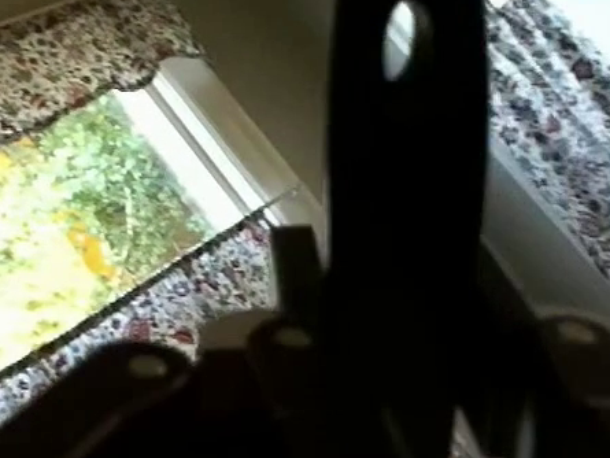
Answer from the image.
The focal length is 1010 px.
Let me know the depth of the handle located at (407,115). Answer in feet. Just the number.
0.4
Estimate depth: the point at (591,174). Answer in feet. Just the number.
6.8
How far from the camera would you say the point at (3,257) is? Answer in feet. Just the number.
6.6
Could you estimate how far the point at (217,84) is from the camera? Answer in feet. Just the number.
7.8
